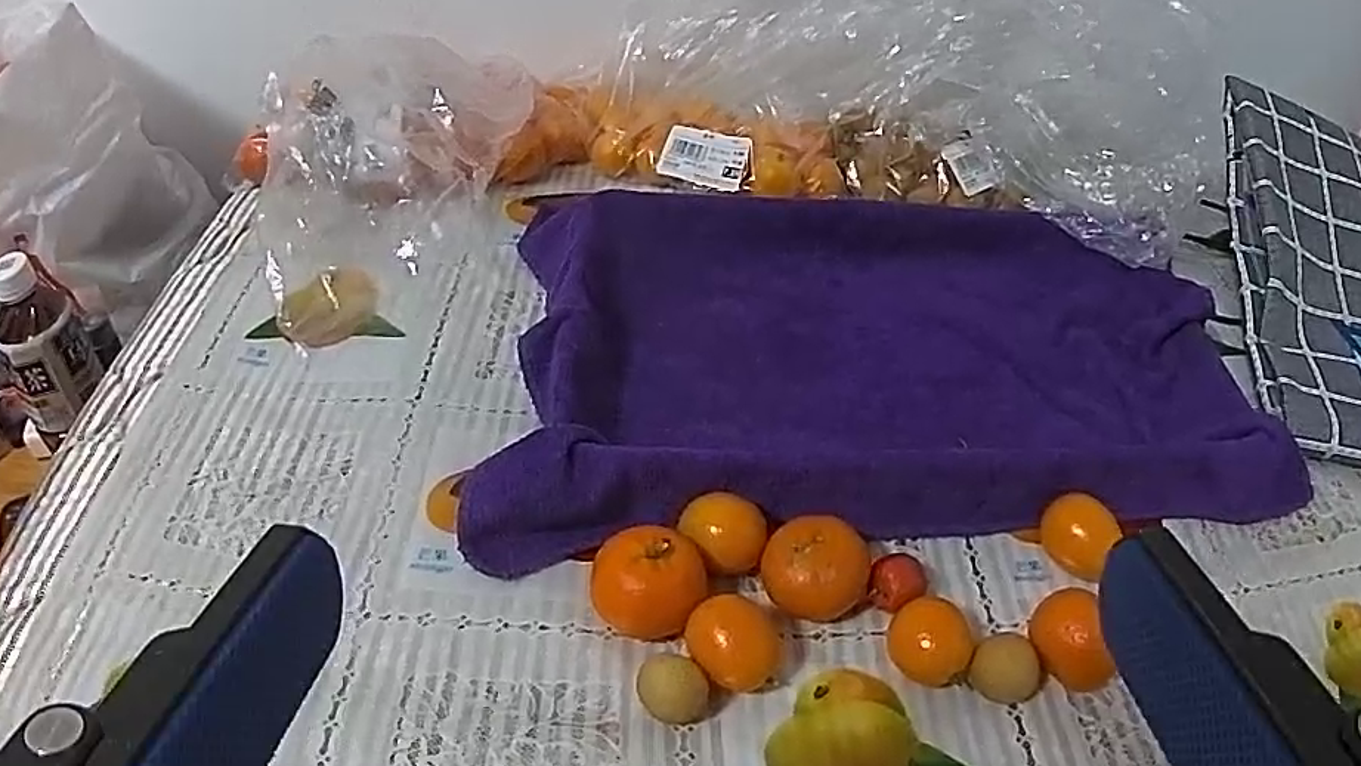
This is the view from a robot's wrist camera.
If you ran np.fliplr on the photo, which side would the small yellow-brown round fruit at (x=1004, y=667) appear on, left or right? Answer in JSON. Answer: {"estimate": "left"}
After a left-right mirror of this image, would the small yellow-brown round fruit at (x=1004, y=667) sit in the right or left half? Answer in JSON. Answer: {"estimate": "left"}
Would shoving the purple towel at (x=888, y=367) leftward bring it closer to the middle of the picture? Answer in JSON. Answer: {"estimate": "yes"}
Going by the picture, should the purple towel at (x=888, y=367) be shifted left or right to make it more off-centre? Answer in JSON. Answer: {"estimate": "right"}
